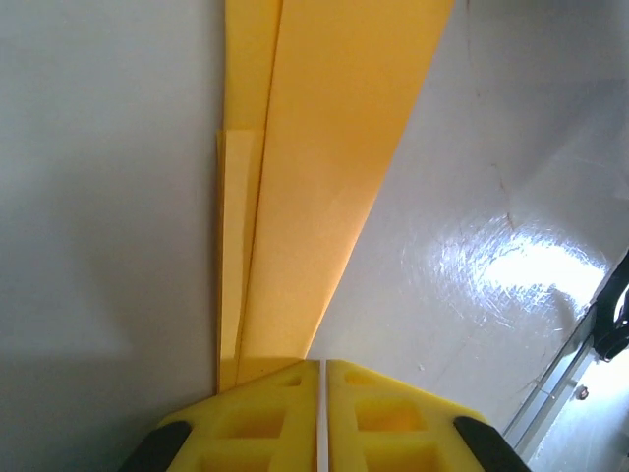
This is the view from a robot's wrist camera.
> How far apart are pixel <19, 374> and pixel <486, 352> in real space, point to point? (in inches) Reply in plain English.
Best guess: 6.1 inches.
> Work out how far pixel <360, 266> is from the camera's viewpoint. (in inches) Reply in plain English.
3.7 inches, roughly.
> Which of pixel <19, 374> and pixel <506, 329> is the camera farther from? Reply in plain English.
Pixel <506, 329>.
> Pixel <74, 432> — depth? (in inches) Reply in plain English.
It's 2.4 inches away.
